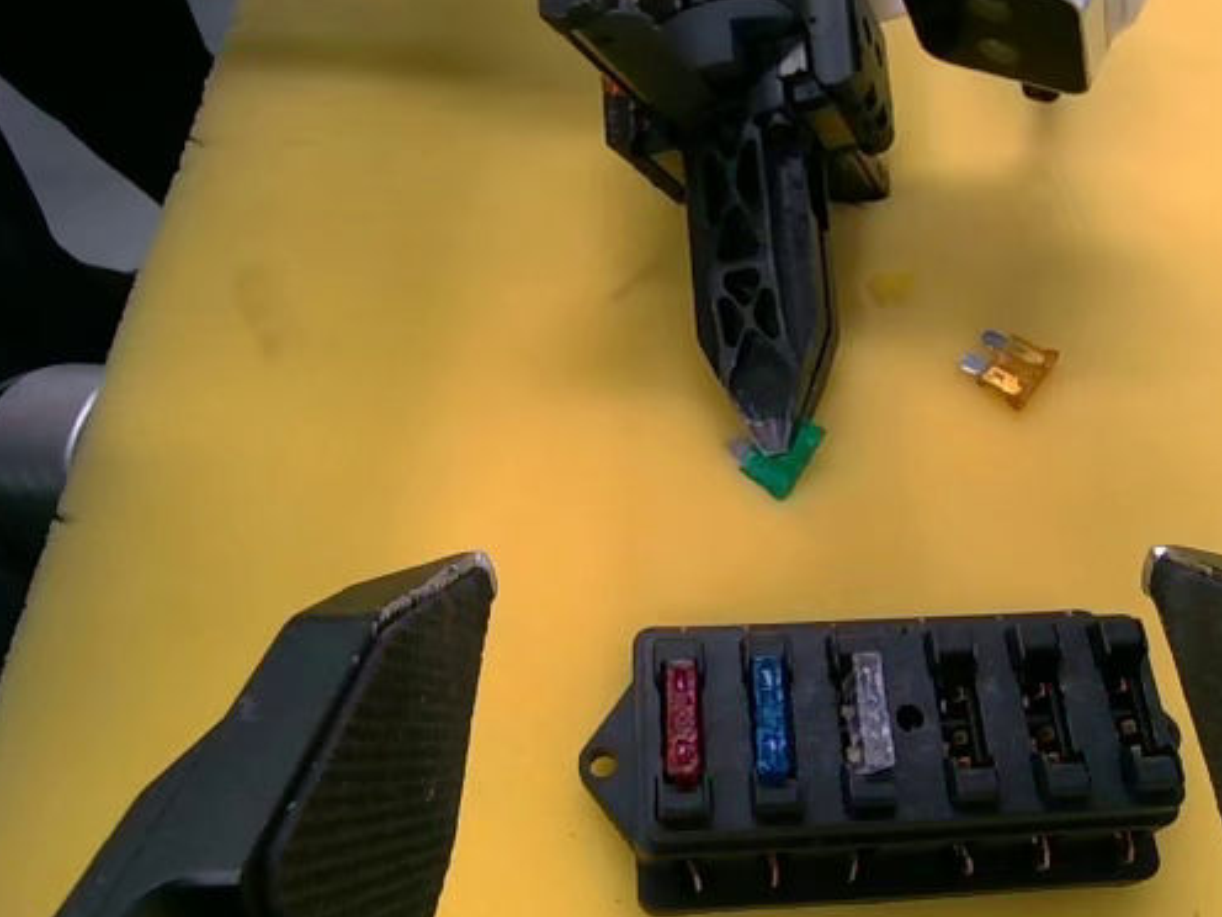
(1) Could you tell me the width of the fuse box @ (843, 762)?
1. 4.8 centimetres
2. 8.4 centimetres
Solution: 1. 4.8 centimetres
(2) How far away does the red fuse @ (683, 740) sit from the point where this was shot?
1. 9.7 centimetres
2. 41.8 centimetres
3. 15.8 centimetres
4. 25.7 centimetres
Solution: 3. 15.8 centimetres
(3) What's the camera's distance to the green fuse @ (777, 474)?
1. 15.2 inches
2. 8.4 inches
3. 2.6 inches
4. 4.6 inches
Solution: 2. 8.4 inches
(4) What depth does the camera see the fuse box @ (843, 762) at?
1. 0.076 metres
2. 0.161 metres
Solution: 2. 0.161 metres
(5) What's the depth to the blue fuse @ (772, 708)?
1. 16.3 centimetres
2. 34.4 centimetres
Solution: 1. 16.3 centimetres
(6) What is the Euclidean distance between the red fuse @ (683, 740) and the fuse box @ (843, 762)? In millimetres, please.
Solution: 27 millimetres
